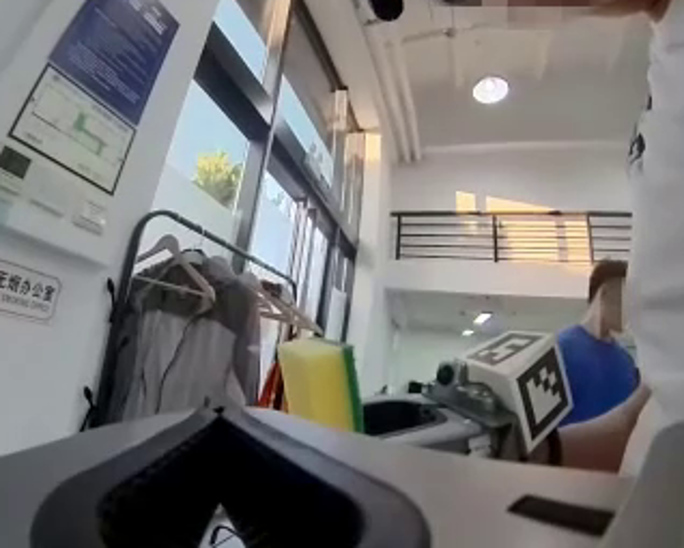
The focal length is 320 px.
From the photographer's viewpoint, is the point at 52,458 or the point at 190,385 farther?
the point at 190,385

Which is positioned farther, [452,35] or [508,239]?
[508,239]

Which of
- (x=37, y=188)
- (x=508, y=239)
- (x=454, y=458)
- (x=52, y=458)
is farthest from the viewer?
(x=508, y=239)

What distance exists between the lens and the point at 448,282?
5.199m

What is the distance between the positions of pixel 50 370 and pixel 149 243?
0.458 metres

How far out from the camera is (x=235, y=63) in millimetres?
1577

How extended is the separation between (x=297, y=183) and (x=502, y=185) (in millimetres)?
4252

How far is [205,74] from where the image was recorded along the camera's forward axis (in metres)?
1.474

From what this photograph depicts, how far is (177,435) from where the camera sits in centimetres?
8.5

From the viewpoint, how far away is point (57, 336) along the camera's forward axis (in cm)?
55.9

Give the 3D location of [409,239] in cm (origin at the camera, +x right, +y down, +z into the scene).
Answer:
(111.7, -55.1, 557.2)

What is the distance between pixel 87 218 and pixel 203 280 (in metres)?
0.341

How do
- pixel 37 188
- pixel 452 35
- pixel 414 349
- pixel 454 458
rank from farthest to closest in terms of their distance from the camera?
pixel 414 349 → pixel 452 35 → pixel 37 188 → pixel 454 458

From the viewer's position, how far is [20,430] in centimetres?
46.1

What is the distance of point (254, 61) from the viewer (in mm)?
2082

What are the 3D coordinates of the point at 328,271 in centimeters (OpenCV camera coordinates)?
(-14.2, -2.2, 349.1)

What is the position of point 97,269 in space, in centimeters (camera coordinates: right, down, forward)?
(-59.5, 0.0, 64.9)

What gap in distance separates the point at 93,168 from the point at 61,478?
0.812m

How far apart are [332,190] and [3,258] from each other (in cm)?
310.3

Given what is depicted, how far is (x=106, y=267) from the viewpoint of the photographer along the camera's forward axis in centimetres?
66.6

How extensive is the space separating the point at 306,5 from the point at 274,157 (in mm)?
2251

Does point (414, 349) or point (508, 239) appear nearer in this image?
point (508, 239)

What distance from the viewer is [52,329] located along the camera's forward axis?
54.8 cm
